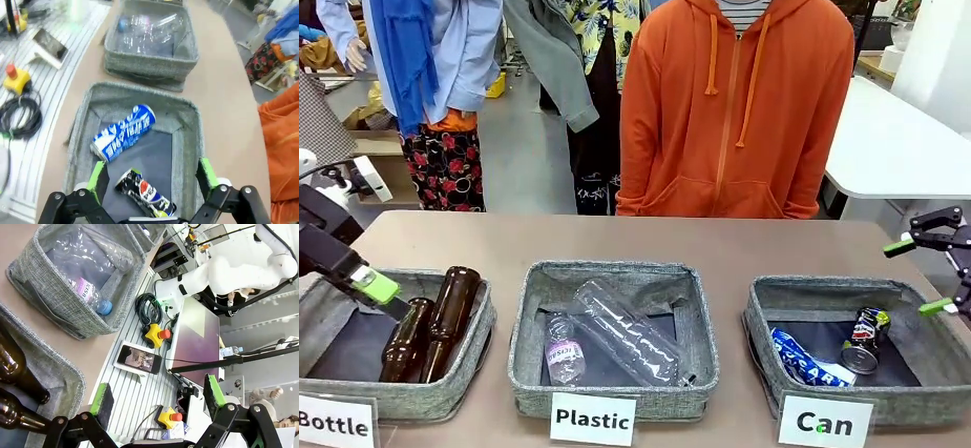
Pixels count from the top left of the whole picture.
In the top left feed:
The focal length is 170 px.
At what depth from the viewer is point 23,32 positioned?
560 millimetres

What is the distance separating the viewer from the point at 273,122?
493 mm

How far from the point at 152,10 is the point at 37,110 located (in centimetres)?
50.0

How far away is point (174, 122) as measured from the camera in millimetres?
377

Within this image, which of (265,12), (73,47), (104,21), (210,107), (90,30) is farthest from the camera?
(265,12)

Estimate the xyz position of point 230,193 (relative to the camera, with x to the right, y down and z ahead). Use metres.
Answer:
(0.051, 0.049, 0.089)

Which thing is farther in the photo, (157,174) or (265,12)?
(265,12)

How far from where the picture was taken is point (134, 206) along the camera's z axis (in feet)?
0.926

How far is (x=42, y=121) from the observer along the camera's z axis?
1.455ft

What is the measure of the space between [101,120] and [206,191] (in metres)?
0.284

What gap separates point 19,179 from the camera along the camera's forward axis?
1.129 ft

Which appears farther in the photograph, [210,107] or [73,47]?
[73,47]

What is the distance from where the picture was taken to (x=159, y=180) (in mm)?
320

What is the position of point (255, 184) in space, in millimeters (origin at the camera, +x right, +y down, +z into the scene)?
(293, 192, 374)

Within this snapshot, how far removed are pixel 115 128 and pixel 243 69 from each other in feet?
1.949

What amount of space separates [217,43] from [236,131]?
0.422 meters

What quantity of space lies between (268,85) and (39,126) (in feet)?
8.371

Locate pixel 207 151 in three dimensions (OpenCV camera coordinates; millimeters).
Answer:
(141, 87, 385)

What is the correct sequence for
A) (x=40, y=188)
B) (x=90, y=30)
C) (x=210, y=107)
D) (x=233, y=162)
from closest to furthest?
1. (x=40, y=188)
2. (x=233, y=162)
3. (x=210, y=107)
4. (x=90, y=30)

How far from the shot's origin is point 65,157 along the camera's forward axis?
0.298 meters

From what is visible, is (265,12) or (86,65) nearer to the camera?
(86,65)

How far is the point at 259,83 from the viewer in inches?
76.28

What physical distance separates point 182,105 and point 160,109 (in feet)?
0.167
